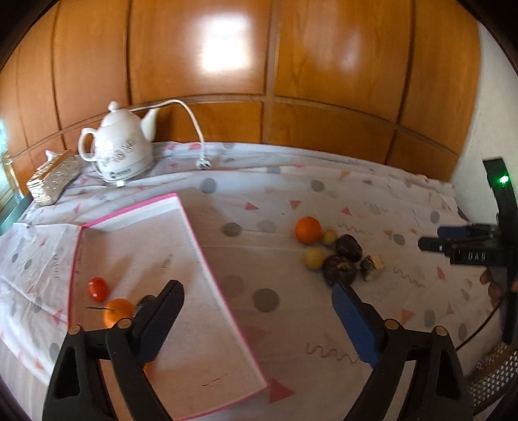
The camera is separated from the tray at pixel [206, 369] by 5.8in.
For the orange at pixel [308, 230], the width is 1.5in.
From the viewpoint of this photo, the red tomato at pixel [97, 288] is 6.7in away.
Between the tray at pixel [206, 369] and the red tomato at pixel [97, 288], the distance is 6.1in.
